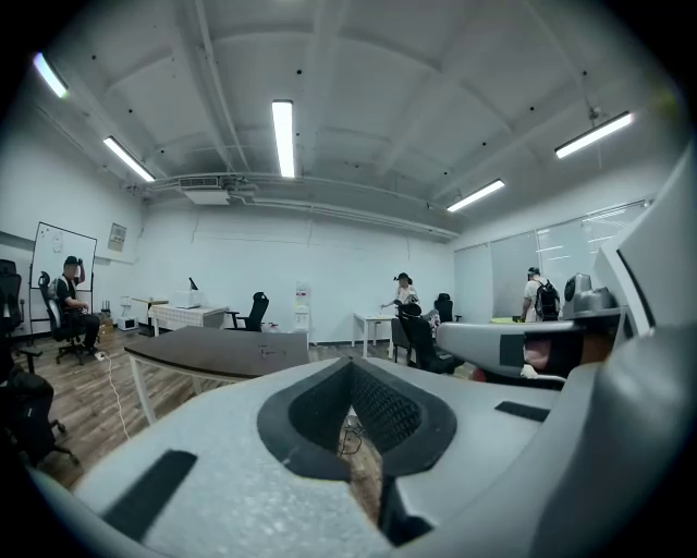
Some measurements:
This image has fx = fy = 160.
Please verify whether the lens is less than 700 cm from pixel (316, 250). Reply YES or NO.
YES
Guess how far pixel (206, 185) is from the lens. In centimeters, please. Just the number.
211
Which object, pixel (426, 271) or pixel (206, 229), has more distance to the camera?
pixel (426, 271)
